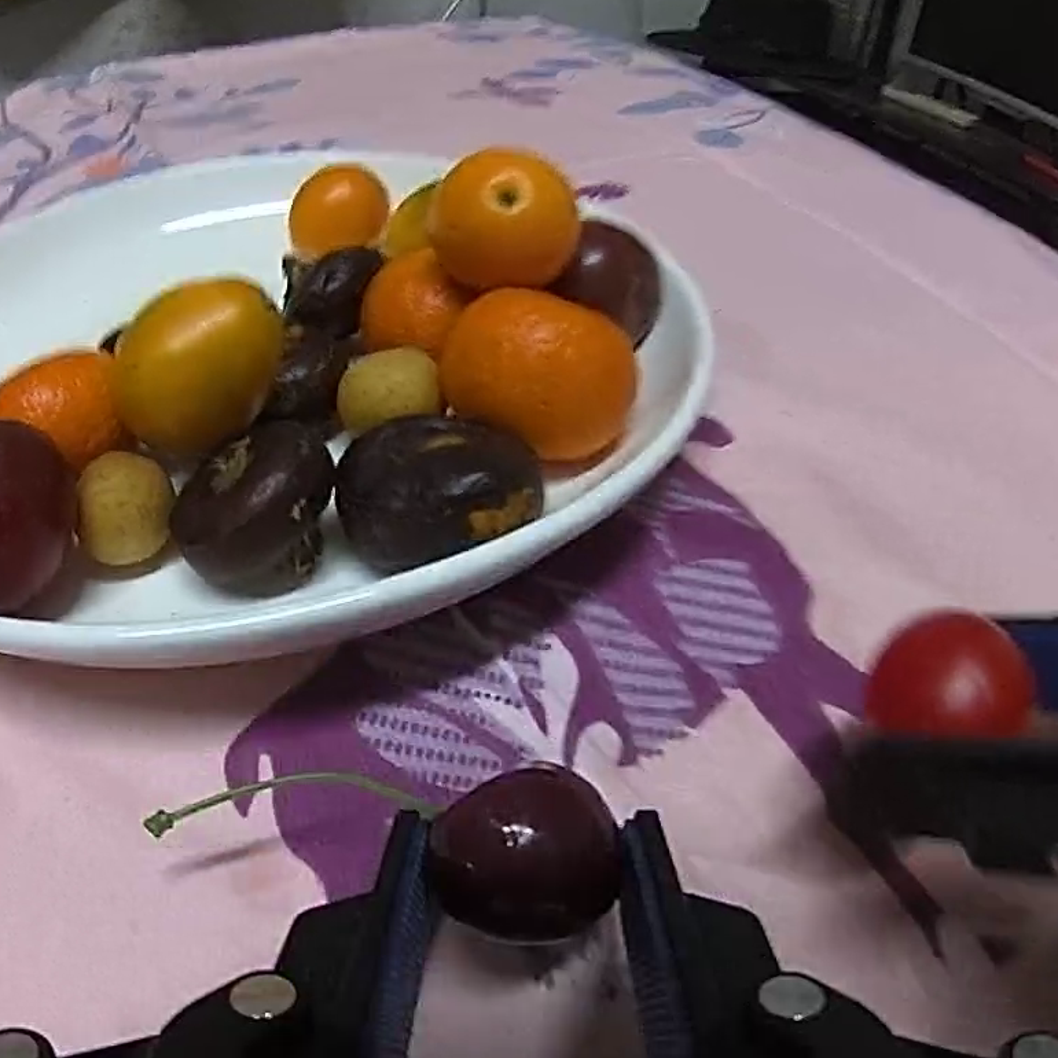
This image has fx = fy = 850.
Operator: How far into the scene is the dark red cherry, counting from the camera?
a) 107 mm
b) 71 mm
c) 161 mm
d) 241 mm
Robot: a) 107 mm
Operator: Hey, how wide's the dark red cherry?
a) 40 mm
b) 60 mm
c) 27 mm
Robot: c) 27 mm
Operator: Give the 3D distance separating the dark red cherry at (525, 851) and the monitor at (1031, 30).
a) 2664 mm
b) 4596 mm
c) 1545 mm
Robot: c) 1545 mm
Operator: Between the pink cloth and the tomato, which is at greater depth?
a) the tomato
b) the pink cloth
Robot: b) the pink cloth
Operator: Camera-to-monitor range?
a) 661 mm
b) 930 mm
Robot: b) 930 mm
